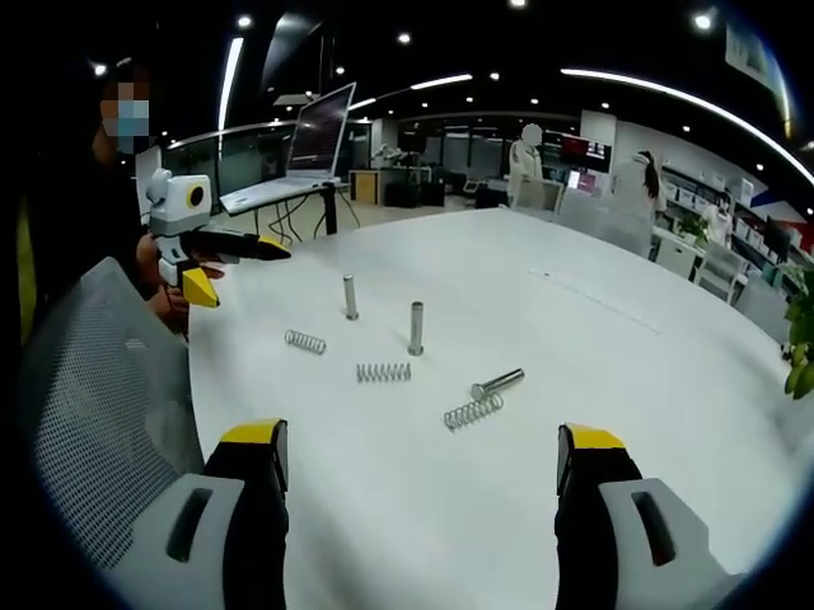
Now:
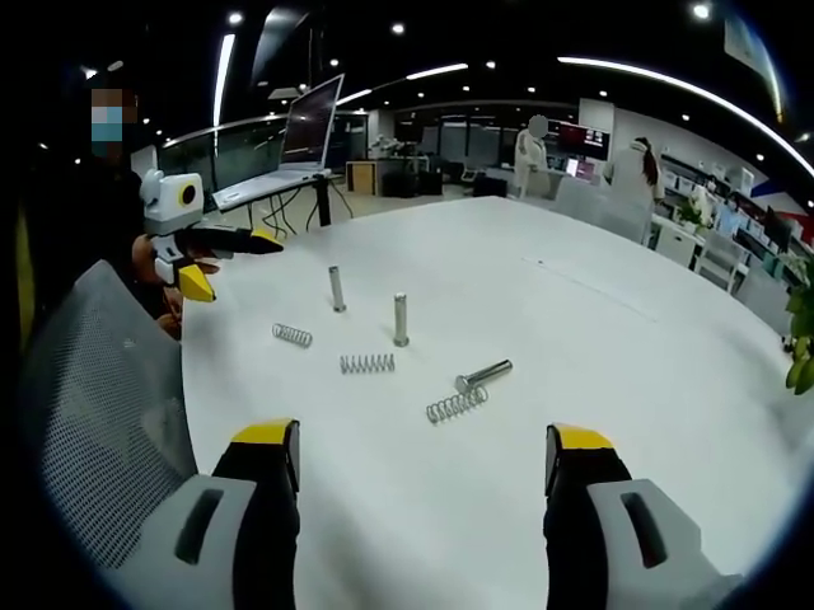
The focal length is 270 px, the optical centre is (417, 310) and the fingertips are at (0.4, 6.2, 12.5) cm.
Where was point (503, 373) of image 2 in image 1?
[516, 381]
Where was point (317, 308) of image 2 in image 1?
[329, 315]
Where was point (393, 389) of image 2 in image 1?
[408, 397]
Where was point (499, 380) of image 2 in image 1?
[512, 388]
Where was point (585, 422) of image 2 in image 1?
[595, 424]
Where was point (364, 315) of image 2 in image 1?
[377, 323]
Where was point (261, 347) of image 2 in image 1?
[271, 353]
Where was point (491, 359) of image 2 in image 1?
[503, 367]
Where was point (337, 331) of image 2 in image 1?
[351, 338]
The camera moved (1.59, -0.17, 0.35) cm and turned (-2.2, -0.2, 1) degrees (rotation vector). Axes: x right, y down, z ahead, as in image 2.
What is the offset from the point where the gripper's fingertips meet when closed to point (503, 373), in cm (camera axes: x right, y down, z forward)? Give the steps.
Same point in image 1: (516, 381)
Lens distortion: too large to triangulate
Depth by eye ≈ 25.1 cm
Right of the camera ≈ 8.5 cm
Down from the camera ≈ 6.2 cm
From the fingertips = (right, down, depth) − fingertips = (8.5, 6.2, 25.1) − (0.4, 6.2, 12.5) = (8.1, 0.0, 12.6) cm
Would the fingertips close on that exact spot? no
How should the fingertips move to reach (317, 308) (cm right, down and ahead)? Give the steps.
Same point in image 1: (329, 315)
Lens distortion: too large to triangulate
Depth by eye ≈ 34.1 cm
Right of the camera ≈ -13.2 cm
Down from the camera ≈ -0.3 cm
From the fingertips = (right, down, depth) − fingertips = (-13.2, -0.3, 34.1) − (0.4, 6.2, 12.5) = (-13.6, -6.5, 21.6) cm
Would the fingertips close on that exact spot? no
